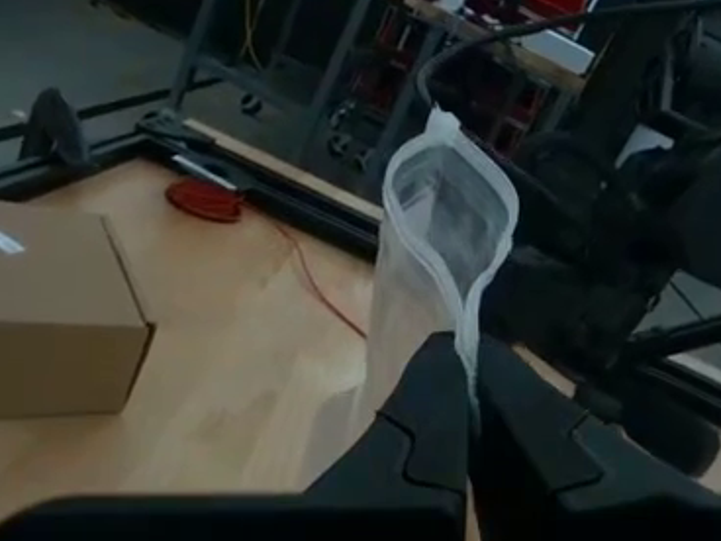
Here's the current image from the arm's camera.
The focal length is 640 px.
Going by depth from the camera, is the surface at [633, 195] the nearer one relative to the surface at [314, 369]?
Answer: yes
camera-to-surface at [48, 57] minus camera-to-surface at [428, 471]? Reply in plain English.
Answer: From the camera, the surface at [48, 57] is more distant than the surface at [428, 471] by 295.0 cm.
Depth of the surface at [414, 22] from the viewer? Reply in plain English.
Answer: Along the camera's viewing axis, the surface at [414, 22] is 267.1 cm out.
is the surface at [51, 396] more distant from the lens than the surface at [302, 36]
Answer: no
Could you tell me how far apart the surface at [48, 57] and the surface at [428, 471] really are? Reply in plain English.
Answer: The Euclidean distance from the surface at [48, 57] to the surface at [428, 471] measures 344.3 cm.
